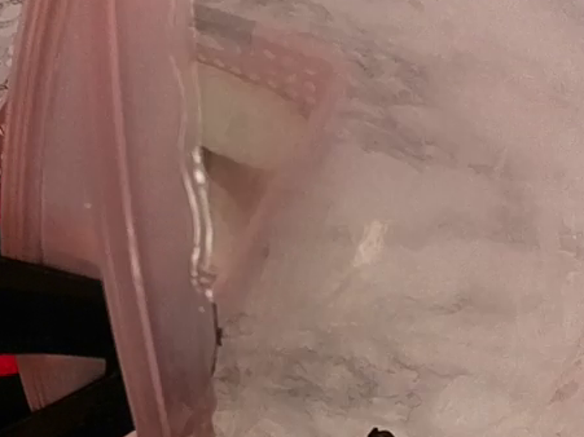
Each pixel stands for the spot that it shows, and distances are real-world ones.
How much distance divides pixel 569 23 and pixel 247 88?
319 mm

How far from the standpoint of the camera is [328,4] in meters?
0.36

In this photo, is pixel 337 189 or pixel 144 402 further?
pixel 337 189

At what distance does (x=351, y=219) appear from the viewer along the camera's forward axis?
0.30 m

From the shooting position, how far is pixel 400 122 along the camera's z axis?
0.32 m

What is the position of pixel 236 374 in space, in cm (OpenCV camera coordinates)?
(-3.6, 10.2, 28.0)

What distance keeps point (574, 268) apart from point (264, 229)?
0.754 ft

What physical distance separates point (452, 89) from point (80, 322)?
333 millimetres

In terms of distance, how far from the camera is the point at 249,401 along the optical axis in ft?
0.90

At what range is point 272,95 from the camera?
0.29m

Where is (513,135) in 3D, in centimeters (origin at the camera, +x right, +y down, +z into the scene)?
(17.2, -6.5, 31.5)

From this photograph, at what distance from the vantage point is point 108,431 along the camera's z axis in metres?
0.07

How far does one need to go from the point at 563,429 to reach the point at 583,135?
0.746ft

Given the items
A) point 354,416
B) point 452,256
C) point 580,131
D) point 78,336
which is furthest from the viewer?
point 580,131

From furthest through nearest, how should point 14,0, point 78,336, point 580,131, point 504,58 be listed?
point 14,0, point 504,58, point 580,131, point 78,336

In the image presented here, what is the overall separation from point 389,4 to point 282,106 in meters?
0.17

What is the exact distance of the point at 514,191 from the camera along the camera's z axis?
30.2 cm

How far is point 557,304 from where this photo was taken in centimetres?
27.7

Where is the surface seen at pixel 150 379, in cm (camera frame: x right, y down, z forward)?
(-2.5, 2.9, 7.4)

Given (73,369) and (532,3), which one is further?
(532,3)

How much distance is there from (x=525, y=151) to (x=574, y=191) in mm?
50

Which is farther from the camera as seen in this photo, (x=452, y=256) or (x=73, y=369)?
(x=452, y=256)

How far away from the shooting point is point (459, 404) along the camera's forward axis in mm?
264
